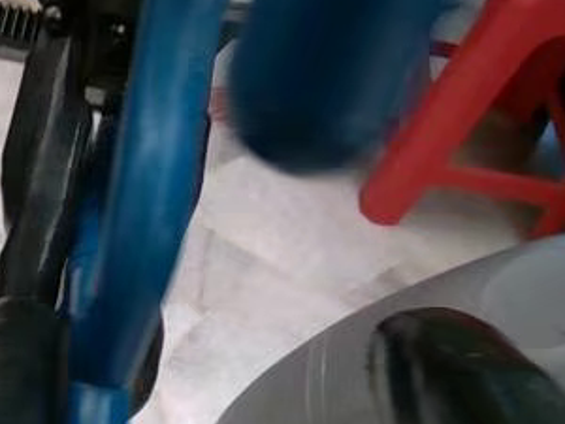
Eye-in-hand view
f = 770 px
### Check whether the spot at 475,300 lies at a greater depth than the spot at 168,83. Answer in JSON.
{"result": true}

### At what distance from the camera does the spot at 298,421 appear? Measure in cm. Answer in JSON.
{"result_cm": 42.4}

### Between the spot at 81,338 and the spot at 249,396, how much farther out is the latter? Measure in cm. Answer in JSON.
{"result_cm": 39.2}

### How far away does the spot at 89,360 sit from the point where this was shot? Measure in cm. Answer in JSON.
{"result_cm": 8.7}

